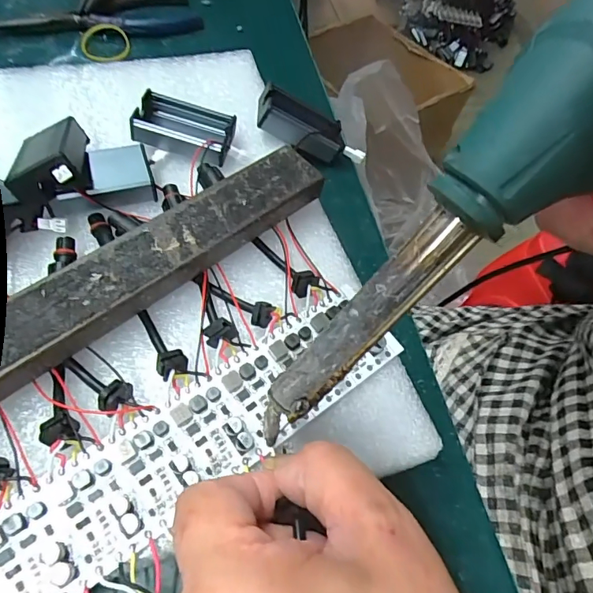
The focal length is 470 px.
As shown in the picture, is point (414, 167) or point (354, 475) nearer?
point (354, 475)

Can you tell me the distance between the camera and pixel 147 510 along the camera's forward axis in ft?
0.550

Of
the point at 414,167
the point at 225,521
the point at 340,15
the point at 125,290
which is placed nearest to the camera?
the point at 225,521

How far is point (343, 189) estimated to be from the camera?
286mm

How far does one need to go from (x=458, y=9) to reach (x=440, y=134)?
873 mm

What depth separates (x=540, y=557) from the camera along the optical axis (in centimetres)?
20.1

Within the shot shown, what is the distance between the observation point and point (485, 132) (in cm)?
13.3

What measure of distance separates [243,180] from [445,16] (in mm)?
1689

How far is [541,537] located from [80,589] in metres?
0.183

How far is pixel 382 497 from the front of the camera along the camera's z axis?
0.459ft

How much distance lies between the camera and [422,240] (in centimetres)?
14.2

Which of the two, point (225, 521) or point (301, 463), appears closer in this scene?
point (225, 521)

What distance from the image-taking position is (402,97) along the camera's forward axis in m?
0.685

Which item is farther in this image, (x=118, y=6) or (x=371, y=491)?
(x=118, y=6)

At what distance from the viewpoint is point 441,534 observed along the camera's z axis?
19.1 centimetres

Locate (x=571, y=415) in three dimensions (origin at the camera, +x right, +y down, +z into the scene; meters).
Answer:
(0.120, 0.052, 0.206)

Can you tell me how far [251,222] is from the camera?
21.9 centimetres

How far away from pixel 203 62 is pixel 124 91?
0.055 meters

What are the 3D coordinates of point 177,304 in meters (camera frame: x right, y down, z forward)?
(-0.055, 0.004, 0.217)

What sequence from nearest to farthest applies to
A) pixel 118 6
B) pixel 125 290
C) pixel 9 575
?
pixel 9 575 → pixel 125 290 → pixel 118 6

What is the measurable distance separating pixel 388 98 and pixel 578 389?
0.584 m

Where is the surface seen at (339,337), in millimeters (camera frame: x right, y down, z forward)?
(14, 13, 151)

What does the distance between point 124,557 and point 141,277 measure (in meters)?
0.102
